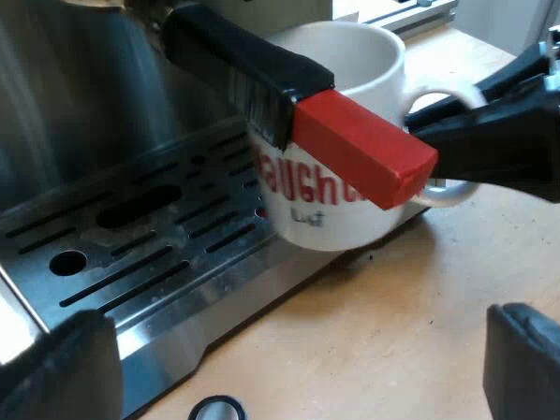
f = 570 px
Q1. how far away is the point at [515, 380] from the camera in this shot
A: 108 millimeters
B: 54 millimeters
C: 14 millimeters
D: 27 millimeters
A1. A: 108 millimeters

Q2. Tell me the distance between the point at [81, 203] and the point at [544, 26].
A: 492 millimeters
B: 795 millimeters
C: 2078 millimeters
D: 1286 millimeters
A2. D: 1286 millimeters

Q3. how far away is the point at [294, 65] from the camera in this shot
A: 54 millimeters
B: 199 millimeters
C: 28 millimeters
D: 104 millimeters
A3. B: 199 millimeters

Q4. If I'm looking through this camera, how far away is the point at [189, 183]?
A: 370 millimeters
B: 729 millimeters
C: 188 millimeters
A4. A: 370 millimeters

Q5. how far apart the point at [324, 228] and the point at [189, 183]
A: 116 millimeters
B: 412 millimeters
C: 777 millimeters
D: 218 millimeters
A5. A: 116 millimeters

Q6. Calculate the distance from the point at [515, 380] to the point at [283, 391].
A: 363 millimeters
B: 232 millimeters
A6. B: 232 millimeters

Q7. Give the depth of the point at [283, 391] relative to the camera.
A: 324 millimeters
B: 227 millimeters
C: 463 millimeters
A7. A: 324 millimeters

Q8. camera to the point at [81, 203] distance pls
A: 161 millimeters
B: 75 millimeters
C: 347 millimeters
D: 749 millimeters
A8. C: 347 millimeters

